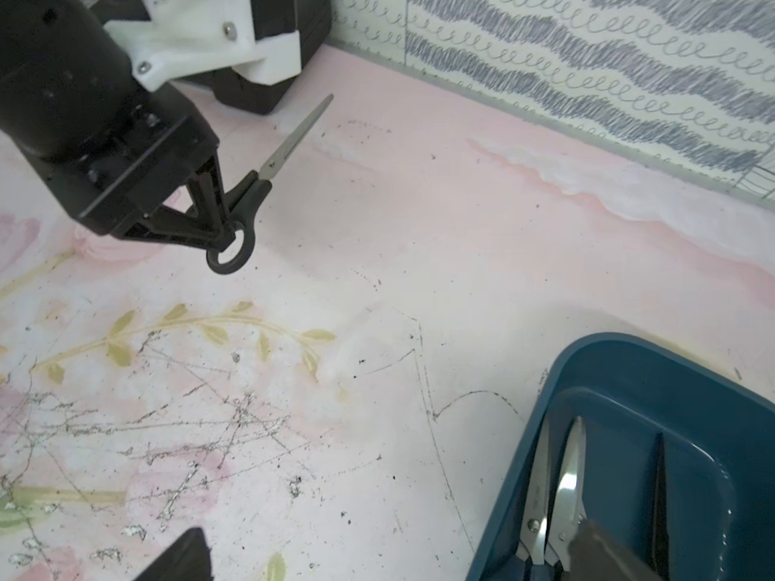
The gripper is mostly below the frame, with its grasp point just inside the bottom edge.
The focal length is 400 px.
How far away is the blue storage box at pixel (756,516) from the hand's fingertips? (Unit: mm) 301 millimetres
